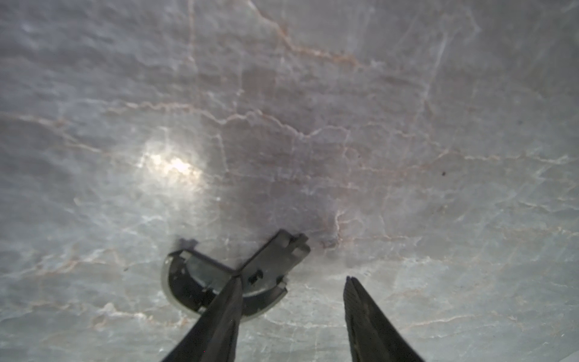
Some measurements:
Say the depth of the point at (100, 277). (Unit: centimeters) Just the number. 8.4
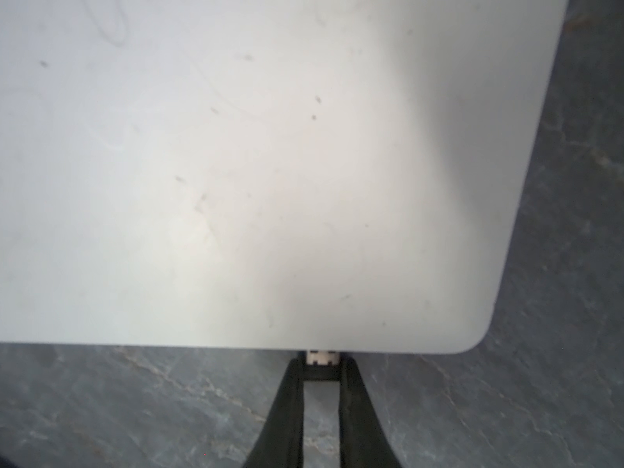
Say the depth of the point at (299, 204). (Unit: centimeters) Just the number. 7.1
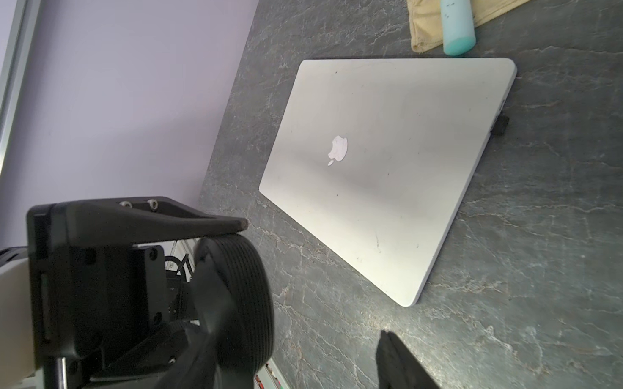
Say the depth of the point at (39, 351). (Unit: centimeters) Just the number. 12.0
